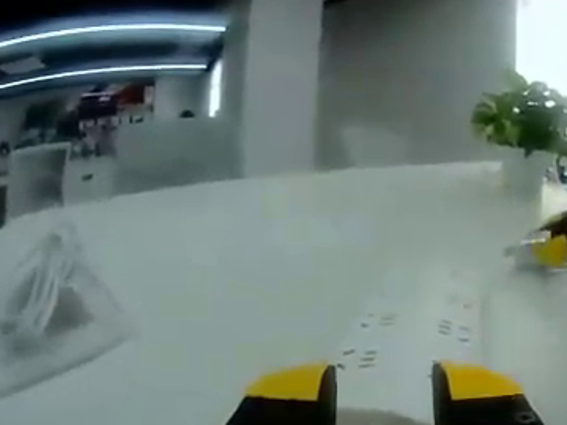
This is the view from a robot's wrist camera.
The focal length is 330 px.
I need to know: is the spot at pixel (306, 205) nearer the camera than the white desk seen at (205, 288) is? Nope.
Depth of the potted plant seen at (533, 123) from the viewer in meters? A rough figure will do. 0.62 m.
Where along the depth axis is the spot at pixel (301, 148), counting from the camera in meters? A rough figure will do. 2.74 m.
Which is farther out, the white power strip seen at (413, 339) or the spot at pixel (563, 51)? The spot at pixel (563, 51).
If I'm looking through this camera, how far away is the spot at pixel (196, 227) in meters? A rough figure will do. 0.46 m.
